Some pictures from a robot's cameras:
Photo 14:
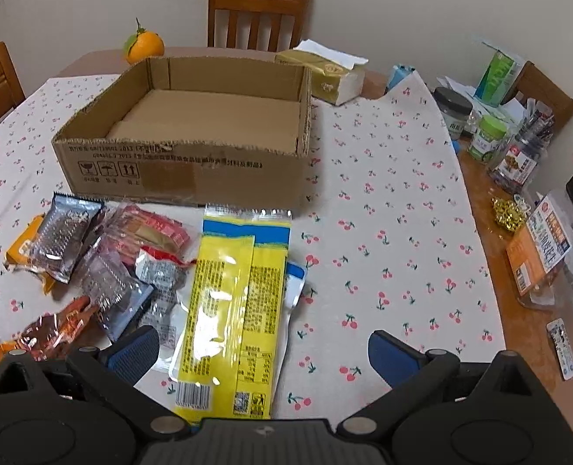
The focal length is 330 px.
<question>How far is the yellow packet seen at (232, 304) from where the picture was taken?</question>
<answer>0.215 m from the camera.</answer>
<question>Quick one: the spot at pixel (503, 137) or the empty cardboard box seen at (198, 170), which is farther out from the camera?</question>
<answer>the spot at pixel (503, 137)</answer>
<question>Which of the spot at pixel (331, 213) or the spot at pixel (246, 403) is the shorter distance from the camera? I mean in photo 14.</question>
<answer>It looks like the spot at pixel (246, 403) is nearer.</answer>
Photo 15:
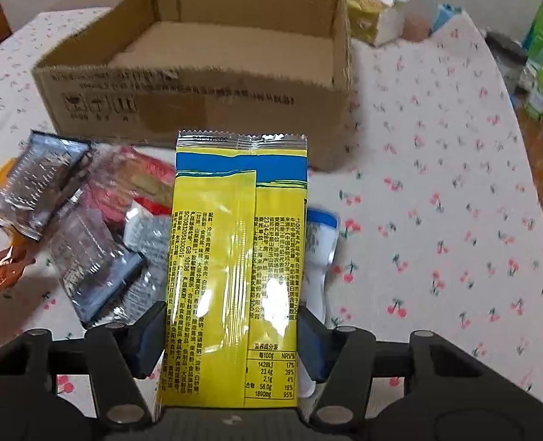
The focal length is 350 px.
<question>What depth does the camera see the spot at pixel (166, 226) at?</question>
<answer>0.206 m, roughly.</answer>
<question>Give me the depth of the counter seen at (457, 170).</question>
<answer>It's 0.302 m away.</answer>
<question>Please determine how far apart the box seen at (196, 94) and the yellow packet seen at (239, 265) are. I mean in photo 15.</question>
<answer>That's roughly 0.147 m.</answer>
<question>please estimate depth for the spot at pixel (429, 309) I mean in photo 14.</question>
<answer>It's about 0.281 m away.</answer>
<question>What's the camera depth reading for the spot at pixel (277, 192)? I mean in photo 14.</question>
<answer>Looks like 0.300 m.</answer>
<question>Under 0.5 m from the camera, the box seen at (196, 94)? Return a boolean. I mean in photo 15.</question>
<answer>true</answer>
